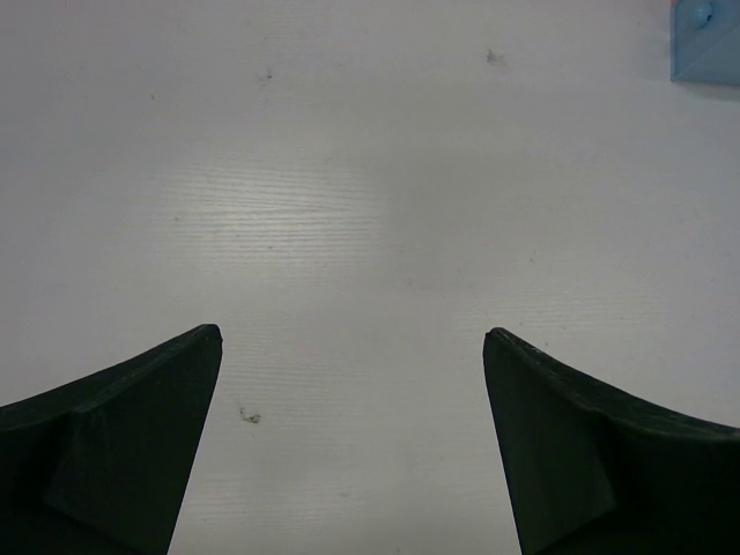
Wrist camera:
You're trying to reach the light blue tray at 708,41. Move left or right?
The side of the gripper that the light blue tray at 708,41 is on is the right.

What depth does the camera see the light blue tray at 708,41 at?
From where the picture was taken, the light blue tray at 708,41 is about 35.7 centimetres away.

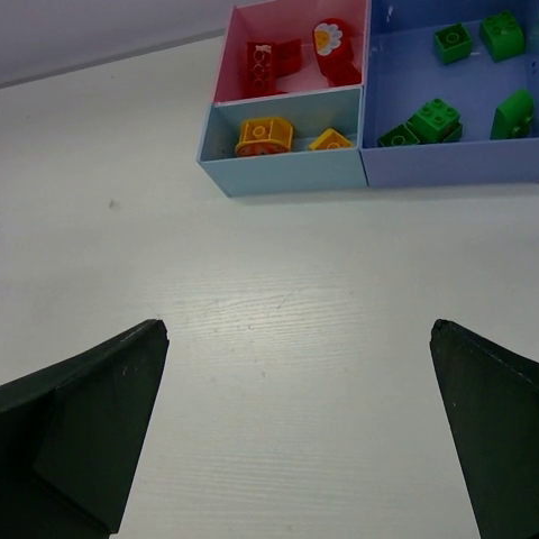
You're trying to reach the larger medium blue tray at 457,163. Move left or right?
The side of the gripper that the larger medium blue tray at 457,163 is on is the right.

What depth does the camera see the larger medium blue tray at 457,163 at?
From where the picture was taken, the larger medium blue tray at 457,163 is about 40.2 centimetres away.

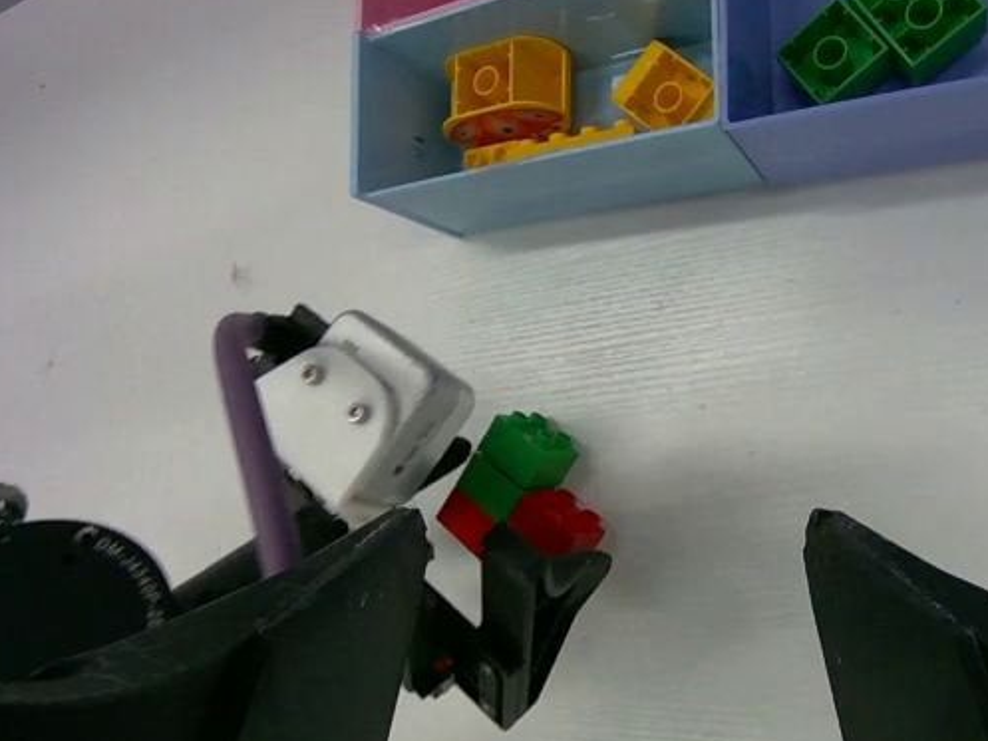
You're trying to reach the light blue tray at 559,197. Move left or right?
The side of the gripper that the light blue tray at 559,197 is on is the left.

What depth does the camera see the light blue tray at 559,197 at?
From where the picture was taken, the light blue tray at 559,197 is about 34.5 centimetres away.

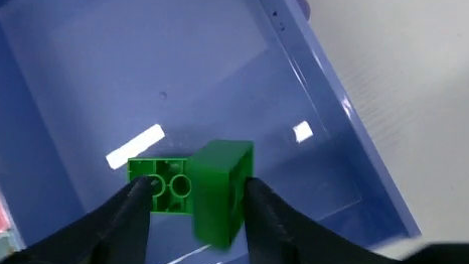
You're trying to reach the larger blue tray at 130,22. Move left or right?
The side of the gripper that the larger blue tray at 130,22 is on is the left.

What depth does the camera see the larger blue tray at 130,22 at?
From where the picture was taken, the larger blue tray at 130,22 is about 25.5 centimetres away.

